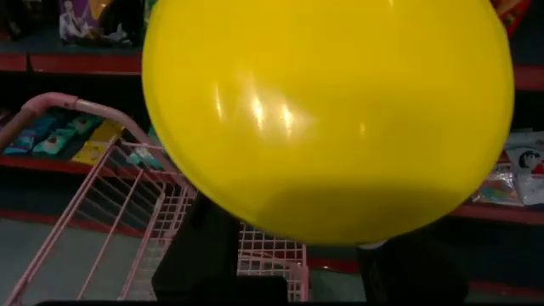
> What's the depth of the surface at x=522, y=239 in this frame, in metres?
1.079
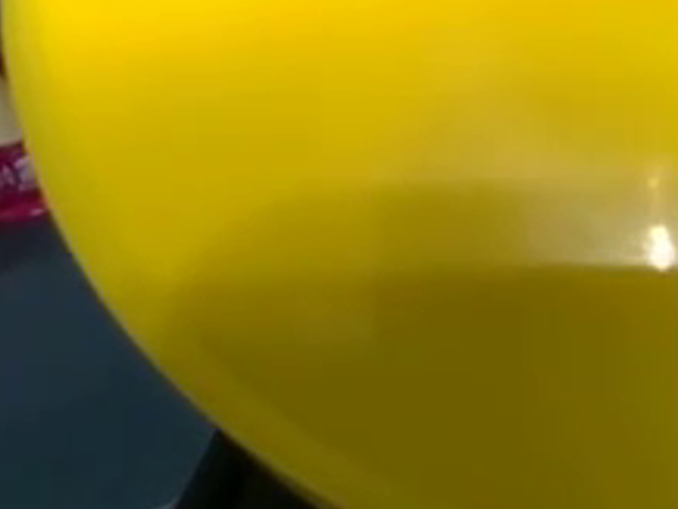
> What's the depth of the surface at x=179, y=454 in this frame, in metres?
0.349
